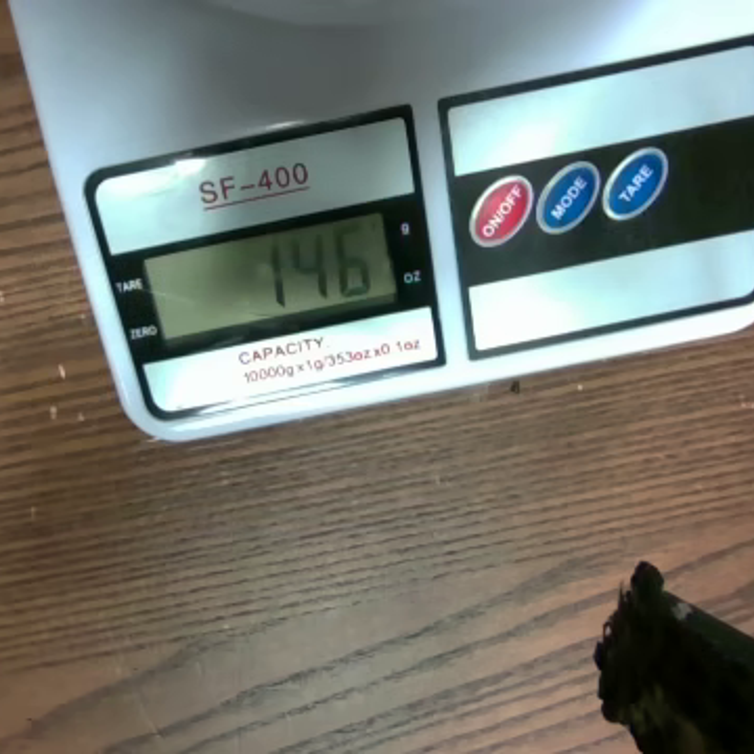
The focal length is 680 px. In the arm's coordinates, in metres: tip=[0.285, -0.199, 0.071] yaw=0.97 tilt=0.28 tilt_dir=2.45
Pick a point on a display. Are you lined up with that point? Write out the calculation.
Display: pixel (306, 271)
Going straight down, the gripper lands at: (290, 454)
Gap right in the image ≈ 0.003 m
Gap up in the image ≈ 0.047 m
Image right, in the arm's axes = (cos(yaw), sin(yaw)) = (cos(0.97), sin(0.97)) = (0.565, 0.825)
Image up, in the arm's axes = (-sin(yaw), cos(yaw)) = (-0.825, 0.565)
Move = gap right × image right + gap up × image up = 0.003 × (0.565, 0.825) + 0.047 × (-0.825, 0.565) = (-0.037, 0.029) m
New position = tip + move = (0.285, -0.199) + (-0.037, 0.029) = (0.248, -0.170) m
Length of the move = √((-0.037)² + 0.029²) = 0.047 m
Lined up (within 0.02 m)? 0.047 ≥ 0.02, so no
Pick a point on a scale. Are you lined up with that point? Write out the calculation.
Scale: pixel (413, 197)
Going straight down, the gripper lands at: (290, 454)
Gap right in the image ≈ 0.025 m
Gap up in the image ≈ 0.062 m
Image right, in the arm's axes = (cos(yaw), sin(yaw)) = (cos(0.97), sin(0.97)) = (0.565, 0.825)
Image up, in the arm's axes = (-sin(yaw), cos(yaw)) = (-0.825, 0.565)
Move = gap right × image right + gap up × image up = 0.025 × (0.565, 0.825) + 0.062 × (-0.825, 0.565) = (-0.037, 0.056) m
New position = tip + move = (0.285, -0.199) + (-0.037, 0.056) = (0.248, -0.143) m
Length of the move = √((-0.037)² + 0.056²) = 0.067 m
Lined up (within 0.02 m)? 0.067 ≥ 0.02, so no
